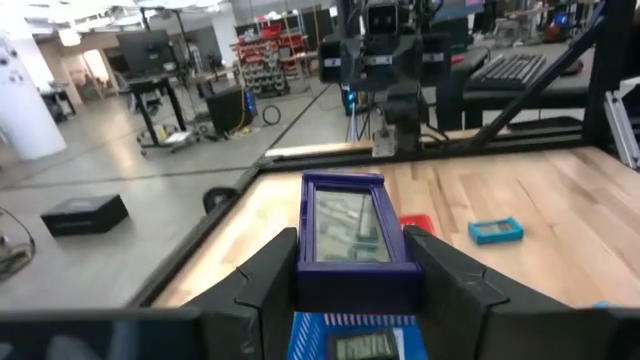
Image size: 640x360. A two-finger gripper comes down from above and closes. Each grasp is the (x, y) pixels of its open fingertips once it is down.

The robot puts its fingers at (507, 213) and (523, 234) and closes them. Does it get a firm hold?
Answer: No

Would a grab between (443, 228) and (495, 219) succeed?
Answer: No

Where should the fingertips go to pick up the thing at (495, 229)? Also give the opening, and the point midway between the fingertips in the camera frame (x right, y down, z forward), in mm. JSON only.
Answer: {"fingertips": [[488, 218], [507, 250]], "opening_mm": 75, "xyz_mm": [242, 70, 447]}

